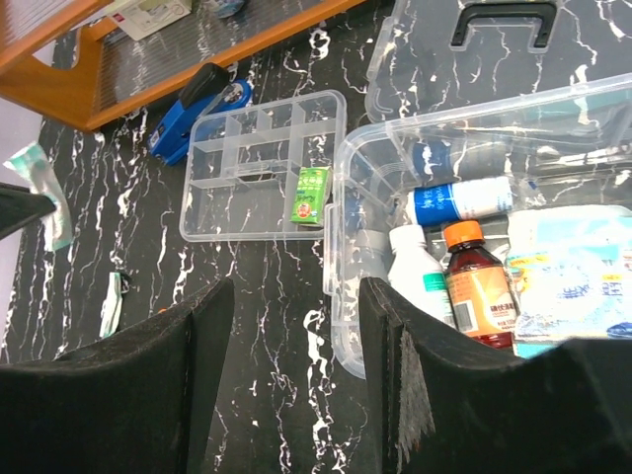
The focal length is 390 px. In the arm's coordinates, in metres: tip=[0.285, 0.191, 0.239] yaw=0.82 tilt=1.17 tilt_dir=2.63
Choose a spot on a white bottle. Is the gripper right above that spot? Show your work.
White bottle: pixel (416, 276)
Where the gripper would land: (425, 309)
Offset right in the picture ≈ 0.004 m
Offset up in the picture ≈ 0.024 m
Picture right, in the arm's axes = (cos(yaw), sin(yaw)) = (cos(0.82), sin(0.82)) = (0.682, 0.731)
Picture up, in the arm's axes = (-sin(yaw), cos(yaw)) = (-0.731, 0.682)
Move = offset right · picture right + offset up · picture up = 0.004 · (0.682, 0.731) + 0.024 · (-0.731, 0.682) = (-0.015, 0.019) m
Target = tip + move = (0.285, 0.191) + (-0.015, 0.019) = (0.270, 0.210) m
Distance to move = √((-0.015)² + 0.019²) = 0.024 m
Lined up (within 0.02 m)? 0.024 ≥ 0.02, so no
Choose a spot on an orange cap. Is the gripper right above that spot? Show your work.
Orange cap: pixel (466, 231)
Where the gripper would land: (425, 309)
Offset right in the picture ≈ 0.044 m
Offset up in the picture ≈ 0.057 m
Picture right, in the arm's axes = (cos(yaw), sin(yaw)) = (cos(0.82), sin(0.82)) = (0.682, 0.731)
Picture up, in the arm's axes = (-sin(yaw), cos(yaw)) = (-0.731, 0.682)
Move = offset right · picture right + offset up · picture up = 0.044 · (0.682, 0.731) + 0.057 · (-0.731, 0.682) = (-0.012, 0.071) m
Target = tip + move = (0.285, 0.191) + (-0.012, 0.071) = (0.273, 0.262) m
Distance to move = √((-0.012)² + 0.071²) = 0.072 m
Lined up (within 0.02 m)? 0.072 ≥ 0.02, so no
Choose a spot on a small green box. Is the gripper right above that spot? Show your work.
Small green box: pixel (314, 180)
Where the gripper would land: (425, 309)
Offset right in the picture ≈ -0.094 m
Offset up in the picture ≈ 0.128 m
Picture right, in the arm's axes = (cos(yaw), sin(yaw)) = (cos(0.82), sin(0.82)) = (0.682, 0.731)
Picture up, in the arm's axes = (-sin(yaw), cos(yaw)) = (-0.731, 0.682)
Move = offset right · picture right + offset up · picture up = -0.094 · (0.682, 0.731) + 0.128 · (-0.731, 0.682) = (-0.158, 0.019) m
Target = tip + move = (0.285, 0.191) + (-0.158, 0.019) = (0.127, 0.210) m
Distance to move = √((-0.158)² + 0.019²) = 0.159 m
Lined up (within 0.02 m)? 0.159 ≥ 0.02, so no
